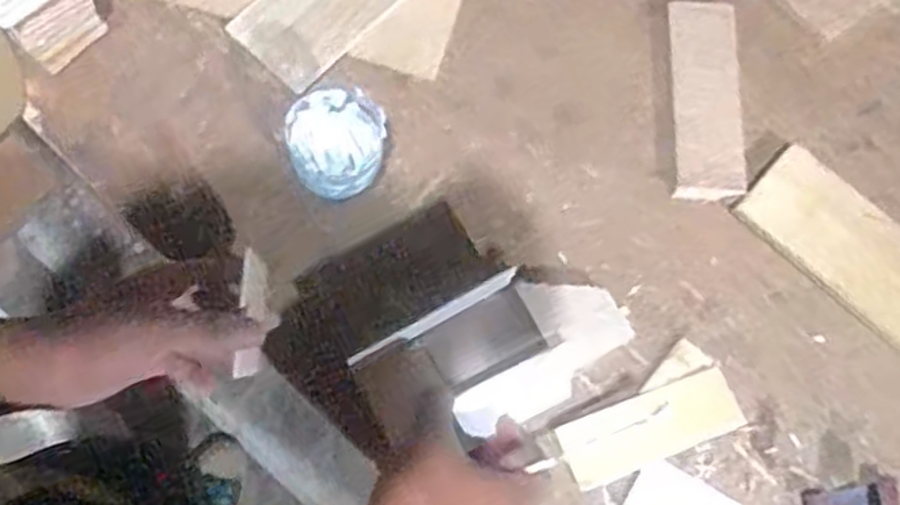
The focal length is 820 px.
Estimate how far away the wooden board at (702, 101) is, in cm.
63.1
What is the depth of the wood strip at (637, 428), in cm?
58.0
